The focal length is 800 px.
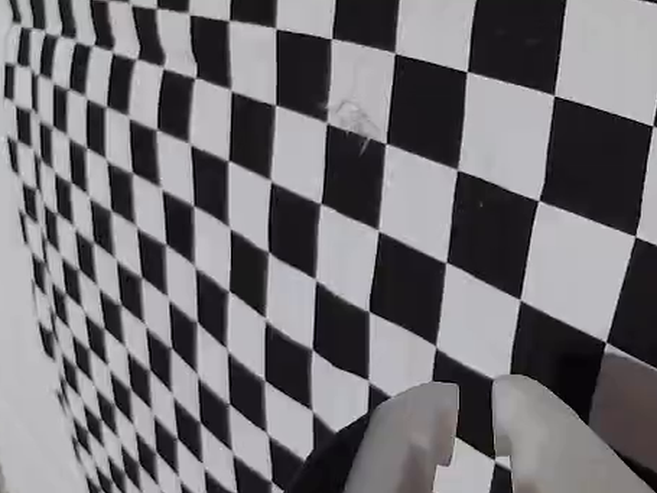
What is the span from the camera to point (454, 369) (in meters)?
0.166

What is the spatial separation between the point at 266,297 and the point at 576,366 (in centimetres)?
10.0

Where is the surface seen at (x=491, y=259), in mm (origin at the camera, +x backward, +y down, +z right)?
(-151, 2, 31)

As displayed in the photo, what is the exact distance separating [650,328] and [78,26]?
249 millimetres

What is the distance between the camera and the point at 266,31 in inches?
7.54

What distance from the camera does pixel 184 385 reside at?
276 mm

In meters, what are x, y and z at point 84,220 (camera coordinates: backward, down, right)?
(-0.314, -0.011, -0.103)

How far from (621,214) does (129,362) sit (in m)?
0.235

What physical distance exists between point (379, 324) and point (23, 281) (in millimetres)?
308

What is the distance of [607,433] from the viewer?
0.453 ft

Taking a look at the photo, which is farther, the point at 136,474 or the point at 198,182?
the point at 136,474

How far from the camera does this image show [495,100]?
14.2cm

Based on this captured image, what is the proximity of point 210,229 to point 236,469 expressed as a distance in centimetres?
8.5

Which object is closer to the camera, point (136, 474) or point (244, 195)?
point (244, 195)

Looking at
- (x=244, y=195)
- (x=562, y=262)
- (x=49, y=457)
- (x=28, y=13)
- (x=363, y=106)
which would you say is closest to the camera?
(x=562, y=262)

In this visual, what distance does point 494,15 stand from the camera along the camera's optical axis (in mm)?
138

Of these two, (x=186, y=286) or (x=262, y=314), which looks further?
(x=186, y=286)

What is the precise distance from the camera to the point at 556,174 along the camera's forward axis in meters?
0.136

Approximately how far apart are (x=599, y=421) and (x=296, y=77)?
0.344 ft

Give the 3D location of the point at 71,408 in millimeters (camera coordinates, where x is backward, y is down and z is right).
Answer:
(-403, 87, -144)

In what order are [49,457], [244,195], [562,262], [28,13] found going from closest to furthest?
1. [562,262]
2. [244,195]
3. [28,13]
4. [49,457]

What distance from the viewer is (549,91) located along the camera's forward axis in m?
0.133

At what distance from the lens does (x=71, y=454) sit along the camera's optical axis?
0.433 m
